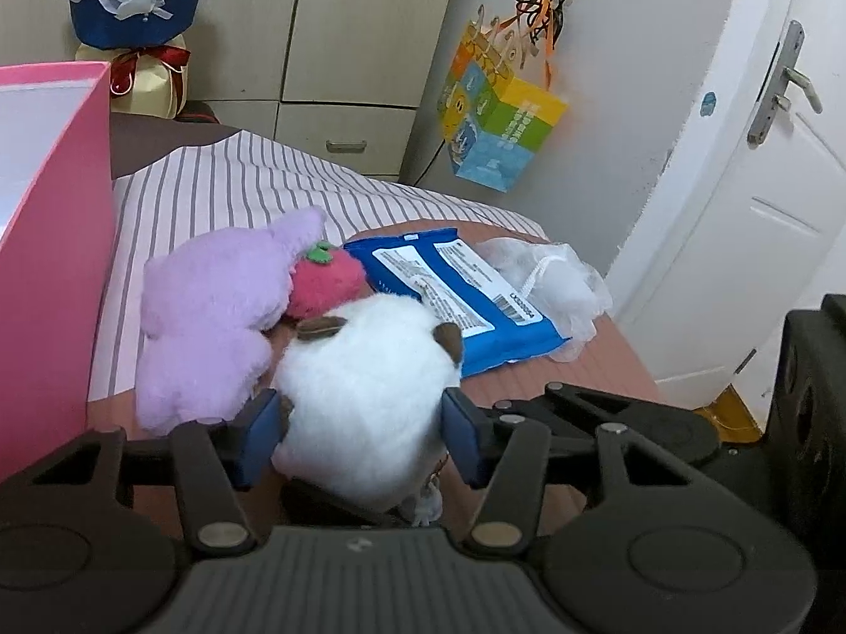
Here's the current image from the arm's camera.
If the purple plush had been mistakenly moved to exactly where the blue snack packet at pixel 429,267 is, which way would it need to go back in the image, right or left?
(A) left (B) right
A
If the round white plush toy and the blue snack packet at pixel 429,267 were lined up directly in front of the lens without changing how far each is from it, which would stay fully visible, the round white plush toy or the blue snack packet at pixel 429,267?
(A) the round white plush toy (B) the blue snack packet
A
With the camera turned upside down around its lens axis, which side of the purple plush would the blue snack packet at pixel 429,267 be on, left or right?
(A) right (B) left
B
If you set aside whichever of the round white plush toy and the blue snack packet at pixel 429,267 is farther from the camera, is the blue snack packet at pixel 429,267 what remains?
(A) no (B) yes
A
